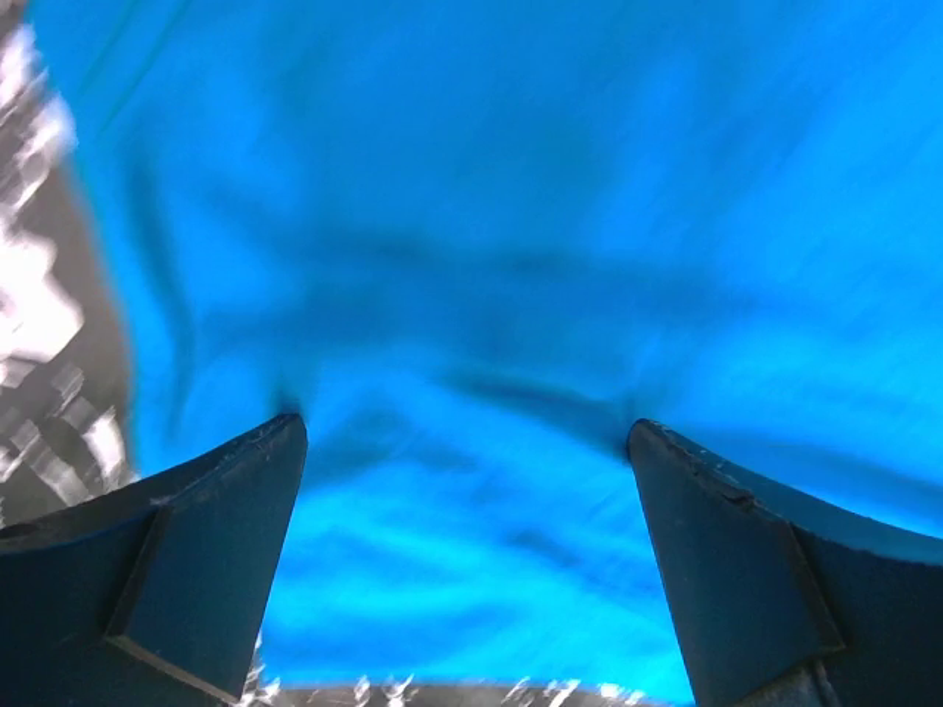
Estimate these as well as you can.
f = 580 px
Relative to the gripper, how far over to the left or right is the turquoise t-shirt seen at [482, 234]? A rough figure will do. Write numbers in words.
Four millimetres to the right
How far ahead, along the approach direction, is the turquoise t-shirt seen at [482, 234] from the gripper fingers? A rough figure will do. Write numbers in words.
Twenty-eight millimetres
